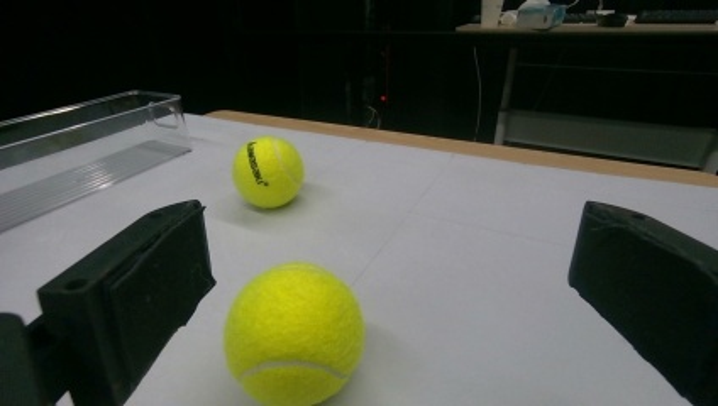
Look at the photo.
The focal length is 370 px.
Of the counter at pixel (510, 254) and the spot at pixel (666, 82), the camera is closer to the counter at pixel (510, 254).
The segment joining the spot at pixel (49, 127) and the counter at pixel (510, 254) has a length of 499 millimetres.
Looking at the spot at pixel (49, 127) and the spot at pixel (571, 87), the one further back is the spot at pixel (571, 87).
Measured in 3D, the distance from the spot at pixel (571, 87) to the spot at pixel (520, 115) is 201 millimetres.
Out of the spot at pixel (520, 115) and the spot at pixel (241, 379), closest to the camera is the spot at pixel (241, 379).
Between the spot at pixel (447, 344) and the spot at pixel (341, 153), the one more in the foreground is the spot at pixel (447, 344).
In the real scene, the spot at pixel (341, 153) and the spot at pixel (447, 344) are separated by 300 millimetres, point to point.
